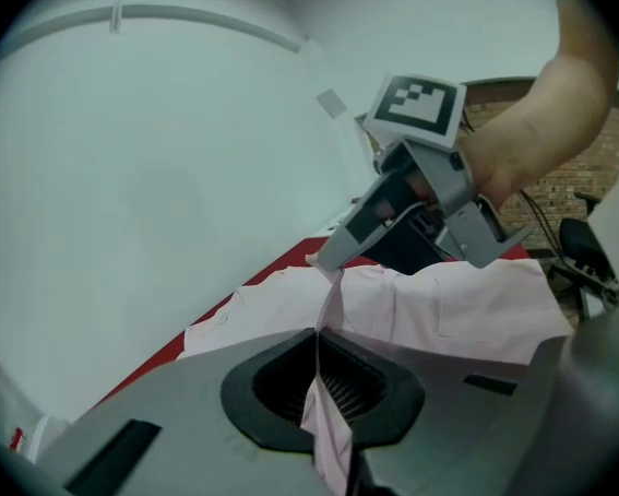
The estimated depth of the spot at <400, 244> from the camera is 5.7 in.
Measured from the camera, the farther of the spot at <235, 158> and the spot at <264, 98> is the spot at <264, 98>.
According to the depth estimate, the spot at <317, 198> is 36.2 in from the camera.
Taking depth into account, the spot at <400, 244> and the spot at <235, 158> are 26.1 in apart.
